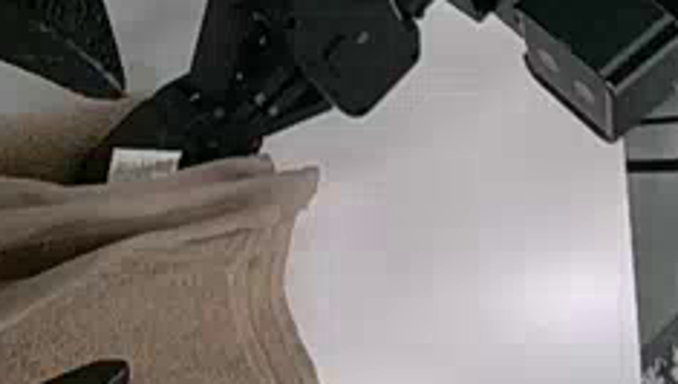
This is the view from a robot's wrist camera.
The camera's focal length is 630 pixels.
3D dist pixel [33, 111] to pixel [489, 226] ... 347mm.
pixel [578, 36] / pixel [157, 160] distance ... 165mm.
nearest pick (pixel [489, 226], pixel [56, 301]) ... Pixel [56, 301].
